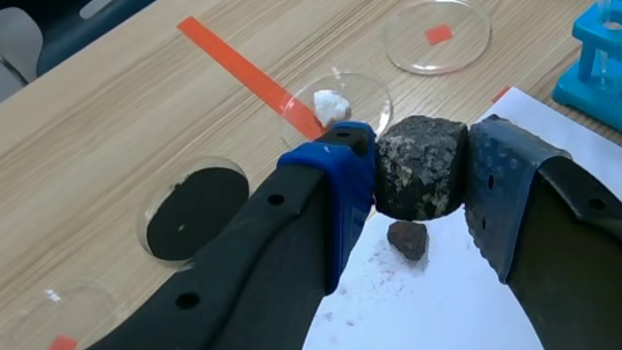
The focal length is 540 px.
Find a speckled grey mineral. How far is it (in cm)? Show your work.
Pixel: (423, 149)
Edge pixels: (419, 220), (423, 117)
Apparent size = sqrt((423 - 419)^2 + (220 - 117)^2) = 103 px
Actual size: about 2.8 cm
Distance = focal length * actual size / apparent size = 540 * 2.8 / 103 = 14.7 cm
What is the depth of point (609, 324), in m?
0.09
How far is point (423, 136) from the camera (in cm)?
13.9
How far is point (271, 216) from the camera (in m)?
0.10
